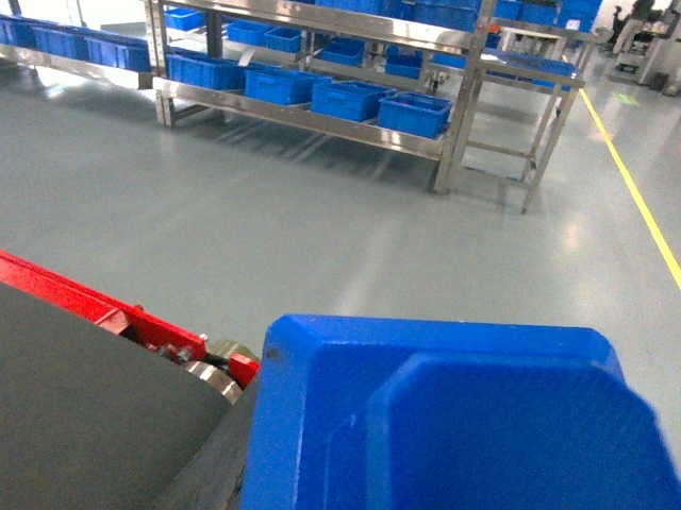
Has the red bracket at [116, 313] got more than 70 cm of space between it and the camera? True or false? false
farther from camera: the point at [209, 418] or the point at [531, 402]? The point at [209, 418] is the more distant one.
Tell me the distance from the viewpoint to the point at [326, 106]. 252.3 cm or so.
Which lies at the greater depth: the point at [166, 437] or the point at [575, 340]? the point at [166, 437]
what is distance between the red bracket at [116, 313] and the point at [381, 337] Best guess: 43.7 cm.
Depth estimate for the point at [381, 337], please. Estimated at 8.1 cm.
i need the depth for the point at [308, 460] Its depth is about 6.8 cm.
